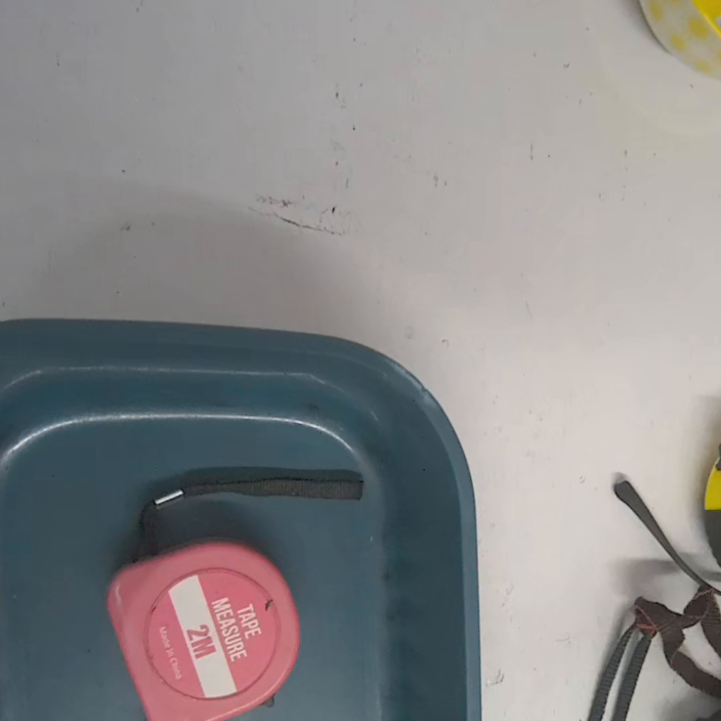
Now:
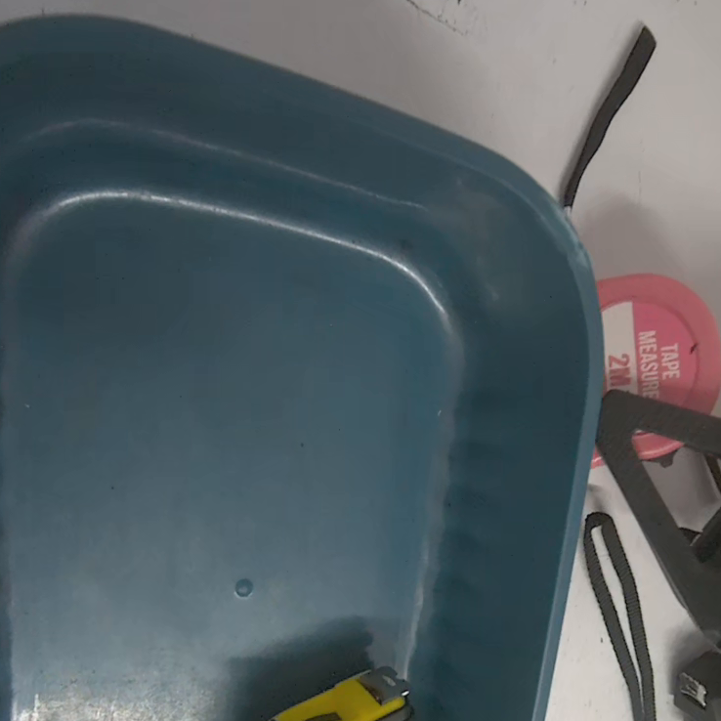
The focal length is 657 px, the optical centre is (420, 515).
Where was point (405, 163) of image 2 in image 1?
[264, 364]
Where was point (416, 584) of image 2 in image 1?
[375, 694]
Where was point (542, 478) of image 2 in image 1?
[448, 588]
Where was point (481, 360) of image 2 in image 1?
[388, 490]
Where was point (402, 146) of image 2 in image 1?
[252, 355]
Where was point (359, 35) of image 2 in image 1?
[251, 256]
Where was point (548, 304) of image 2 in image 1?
[415, 442]
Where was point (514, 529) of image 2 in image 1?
[433, 634]
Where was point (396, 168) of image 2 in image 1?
[260, 367]
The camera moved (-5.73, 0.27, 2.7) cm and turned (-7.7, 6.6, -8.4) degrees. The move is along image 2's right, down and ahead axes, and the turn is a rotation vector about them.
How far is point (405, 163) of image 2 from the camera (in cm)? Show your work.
Match in image 1: (264, 364)
Lens distortion: small, but non-square pixels can throw off triangulation
Estimated depth ≈ 15.8 cm
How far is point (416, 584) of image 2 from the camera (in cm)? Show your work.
Match in image 1: (375, 694)
Lens distortion: small, but non-square pixels can throw off triangulation
Estimated depth ≈ 25.3 cm
